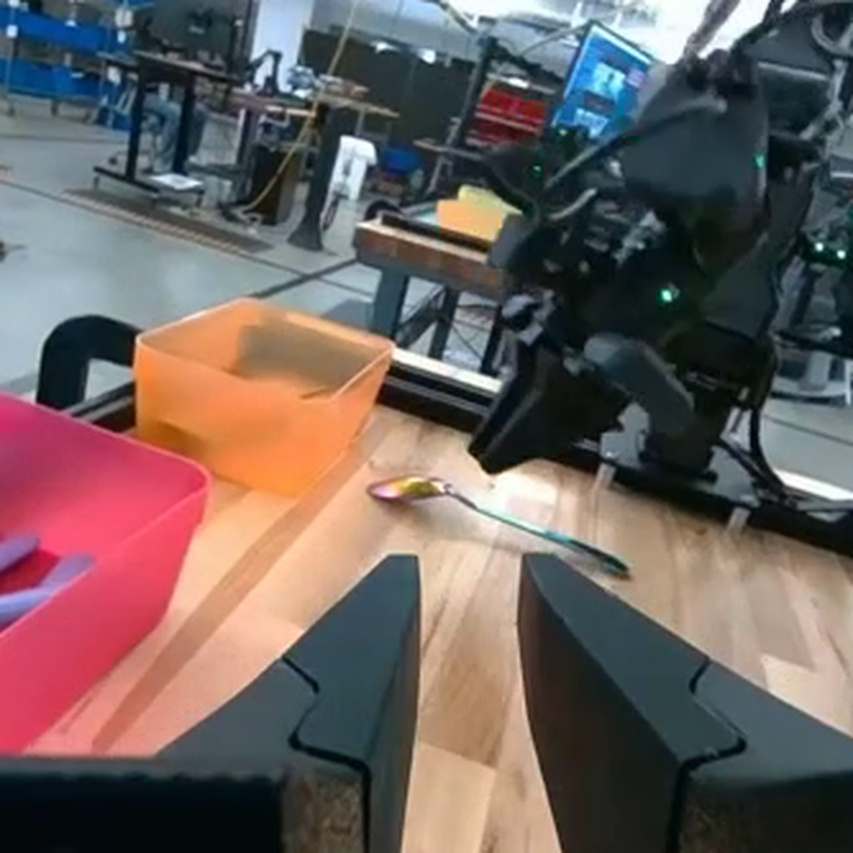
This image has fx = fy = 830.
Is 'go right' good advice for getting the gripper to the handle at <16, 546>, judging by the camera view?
no
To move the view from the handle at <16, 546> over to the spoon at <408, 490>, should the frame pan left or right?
right
